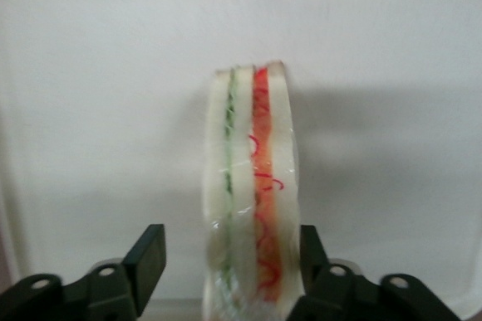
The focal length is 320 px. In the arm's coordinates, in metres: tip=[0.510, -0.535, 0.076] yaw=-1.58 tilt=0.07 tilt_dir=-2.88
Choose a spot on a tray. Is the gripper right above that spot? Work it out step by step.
Tray: at (402, 62)
Going straight down, the gripper lands at: (234, 236)
Error right in the picture ≈ 0.113 m
Error up in the picture ≈ 0.084 m
Picture right, in the arm's axes = (cos(yaw), sin(yaw)) = (cos(-1.58), sin(-1.58)) = (-0.009, -1.000)
Picture up, in the arm's axes = (-sin(yaw), cos(yaw)) = (1.000, -0.009)
Move = error right × picture right + error up × picture up = 0.113 × (-0.009, -1.000) + 0.084 × (1.000, -0.009) = (0.083, -0.114) m
Target = tip + move = (0.510, -0.535) + (0.083, -0.114) = (0.593, -0.649) m
Distance to move = √(0.083² + (-0.114)²) = 0.141 m
Lined up (within 0.02 m)? 0.141 ≥ 0.02, so no
